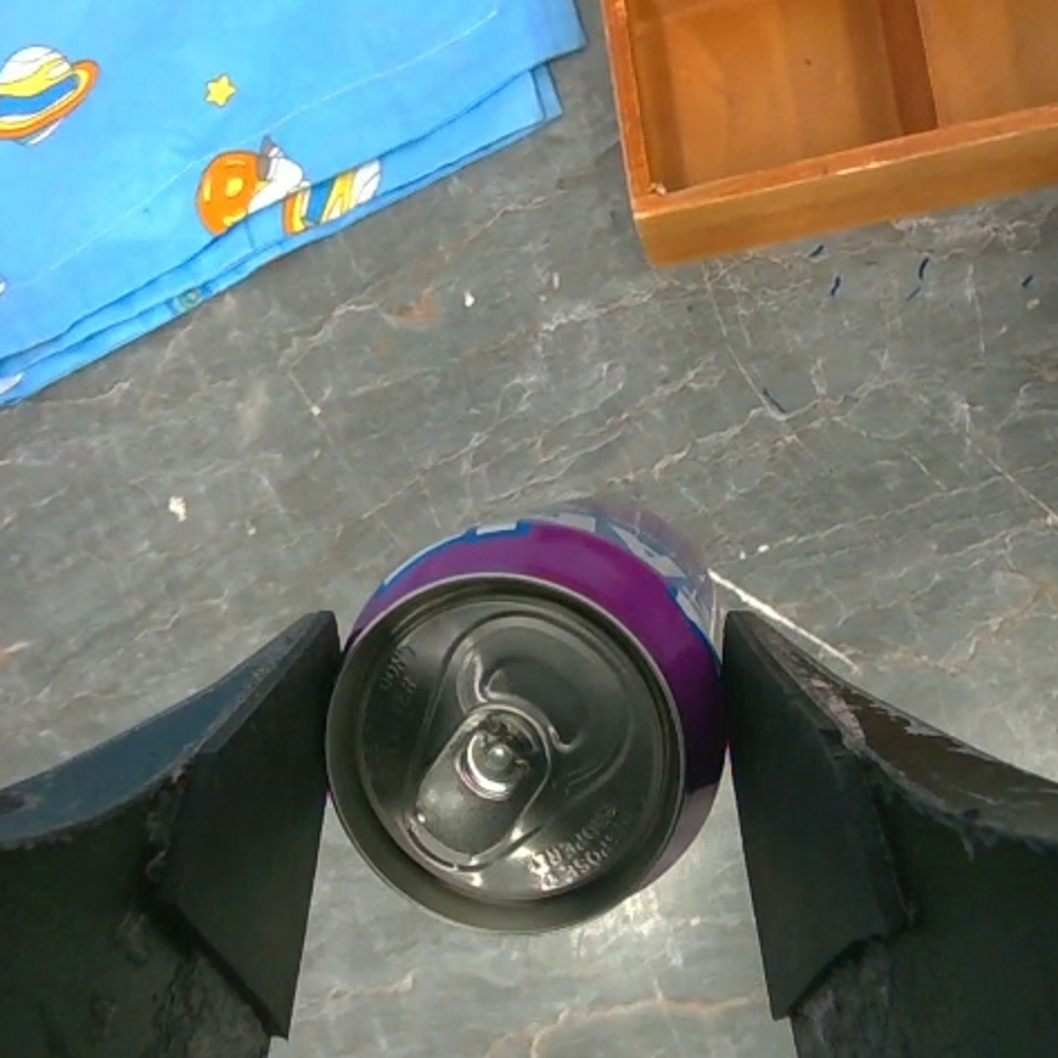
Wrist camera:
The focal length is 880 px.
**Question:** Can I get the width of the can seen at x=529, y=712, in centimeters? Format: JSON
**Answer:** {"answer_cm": 5.8}

